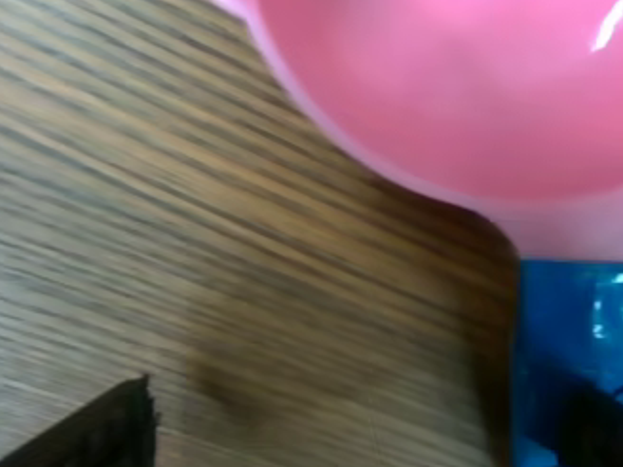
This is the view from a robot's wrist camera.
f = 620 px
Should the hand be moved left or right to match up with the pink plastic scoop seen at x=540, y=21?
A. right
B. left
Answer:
A
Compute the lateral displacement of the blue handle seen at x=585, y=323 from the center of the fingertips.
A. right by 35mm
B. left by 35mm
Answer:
A
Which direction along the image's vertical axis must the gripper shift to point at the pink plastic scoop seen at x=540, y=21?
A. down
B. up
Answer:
B
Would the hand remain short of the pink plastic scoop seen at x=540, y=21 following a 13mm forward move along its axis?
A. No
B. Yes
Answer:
B
